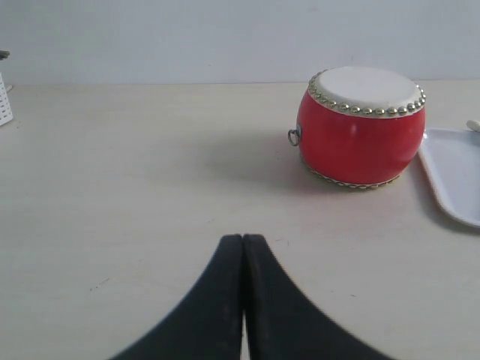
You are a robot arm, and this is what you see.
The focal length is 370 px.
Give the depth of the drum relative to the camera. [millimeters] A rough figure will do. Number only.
375

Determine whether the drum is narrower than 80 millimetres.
No

